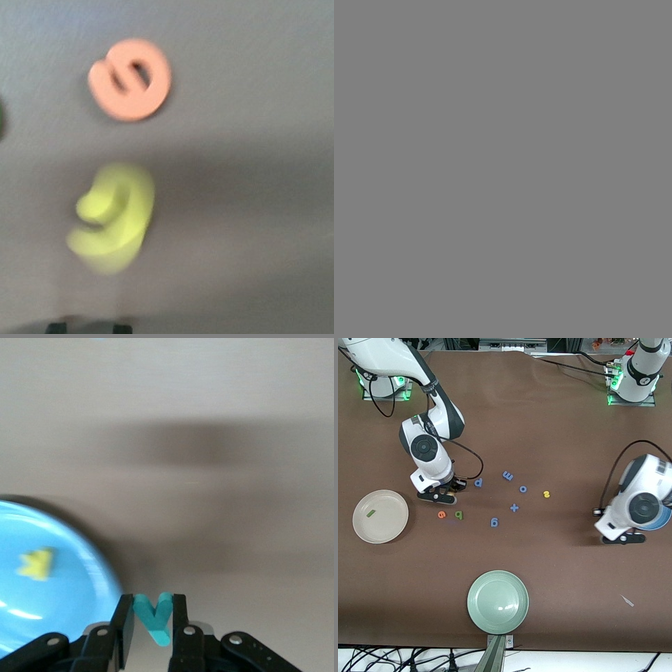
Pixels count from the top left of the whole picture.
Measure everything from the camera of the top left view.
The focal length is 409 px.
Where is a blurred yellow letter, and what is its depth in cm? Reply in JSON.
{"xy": [114, 216], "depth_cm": 15.2}
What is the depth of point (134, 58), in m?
0.138
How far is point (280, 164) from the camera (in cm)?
15.1
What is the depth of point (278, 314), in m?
0.163
